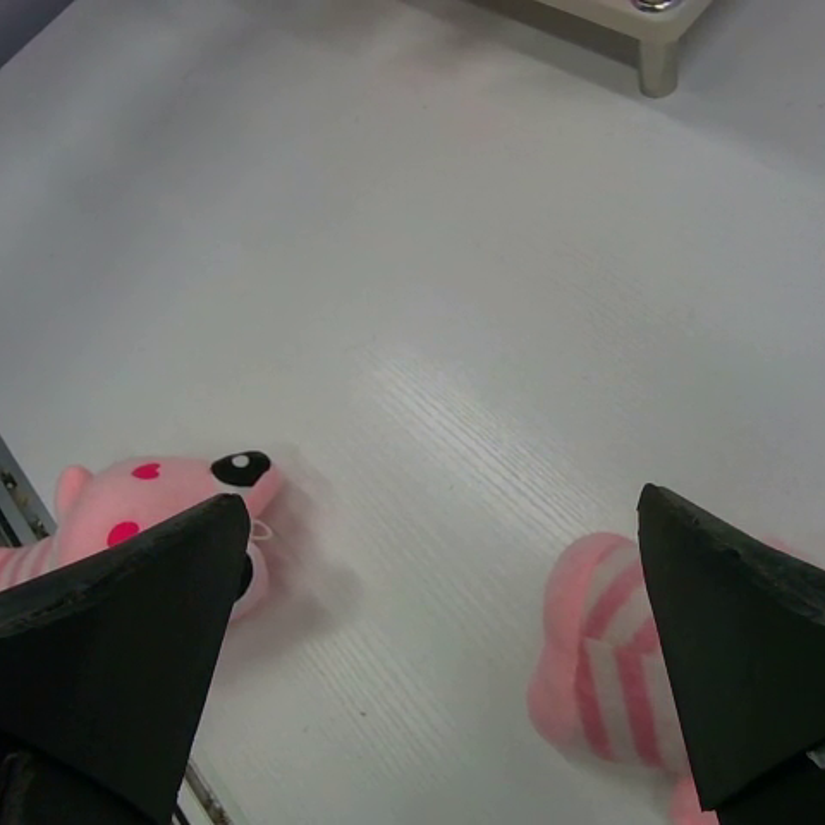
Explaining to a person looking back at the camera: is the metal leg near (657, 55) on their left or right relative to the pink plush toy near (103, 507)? Left.
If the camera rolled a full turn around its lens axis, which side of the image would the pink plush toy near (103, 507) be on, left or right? Left.
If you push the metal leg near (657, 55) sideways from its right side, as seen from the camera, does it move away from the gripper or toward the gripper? Toward the gripper.
